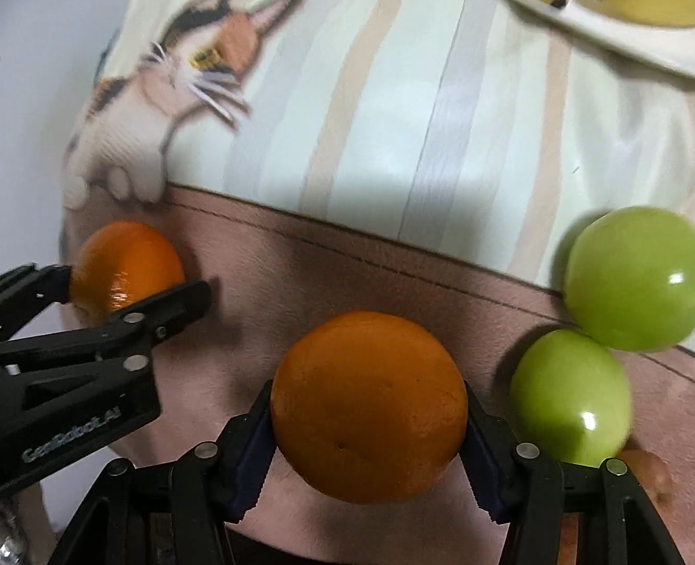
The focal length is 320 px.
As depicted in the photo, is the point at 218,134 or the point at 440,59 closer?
the point at 440,59

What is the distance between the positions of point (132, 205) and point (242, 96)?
114mm

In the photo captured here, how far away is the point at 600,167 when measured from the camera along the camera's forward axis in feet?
0.36

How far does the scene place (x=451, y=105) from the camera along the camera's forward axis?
0.408ft

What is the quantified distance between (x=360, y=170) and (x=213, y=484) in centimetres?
13.3

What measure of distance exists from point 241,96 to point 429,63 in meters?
0.10

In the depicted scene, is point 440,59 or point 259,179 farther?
point 259,179

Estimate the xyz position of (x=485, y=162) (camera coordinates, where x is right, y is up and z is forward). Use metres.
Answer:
(0.060, 0.053, 0.128)

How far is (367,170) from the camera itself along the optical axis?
0.468 ft

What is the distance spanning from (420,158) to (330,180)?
43mm

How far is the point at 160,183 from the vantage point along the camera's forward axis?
6.84 inches

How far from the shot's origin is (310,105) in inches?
5.54

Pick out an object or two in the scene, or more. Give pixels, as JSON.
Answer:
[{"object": "white plate", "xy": [683, 52]}]

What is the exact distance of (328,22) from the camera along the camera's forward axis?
0.428ft

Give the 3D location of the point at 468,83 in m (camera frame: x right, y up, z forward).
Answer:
(0.052, 0.090, 0.119)

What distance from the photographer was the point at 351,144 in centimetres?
14.1

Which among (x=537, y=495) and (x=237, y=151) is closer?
(x=537, y=495)

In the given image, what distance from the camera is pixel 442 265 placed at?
0.470ft
